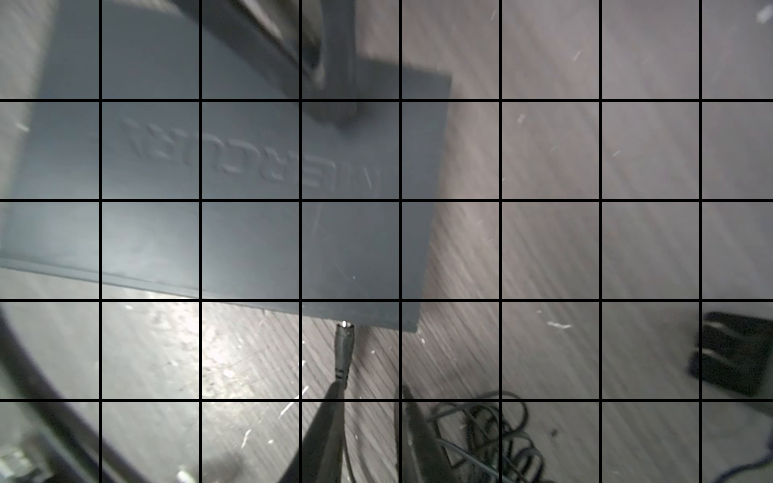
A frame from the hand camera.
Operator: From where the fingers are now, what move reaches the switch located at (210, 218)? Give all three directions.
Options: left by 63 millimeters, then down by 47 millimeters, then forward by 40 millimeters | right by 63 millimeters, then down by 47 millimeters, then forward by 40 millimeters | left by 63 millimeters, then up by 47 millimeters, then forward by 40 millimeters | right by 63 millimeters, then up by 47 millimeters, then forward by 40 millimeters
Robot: left by 63 millimeters, then up by 47 millimeters, then forward by 40 millimeters
